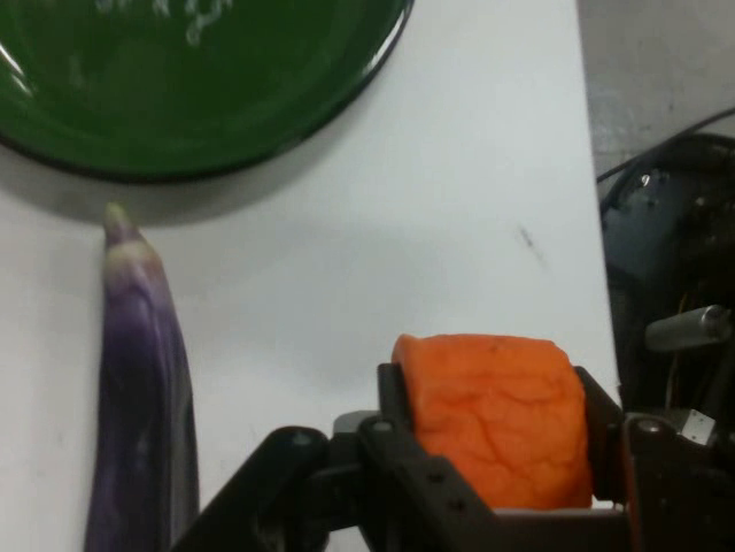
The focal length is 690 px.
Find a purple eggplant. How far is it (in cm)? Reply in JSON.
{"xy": [141, 380], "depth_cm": 26.1}
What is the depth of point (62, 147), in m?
0.27
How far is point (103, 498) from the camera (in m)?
0.26
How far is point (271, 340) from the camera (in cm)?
28.9
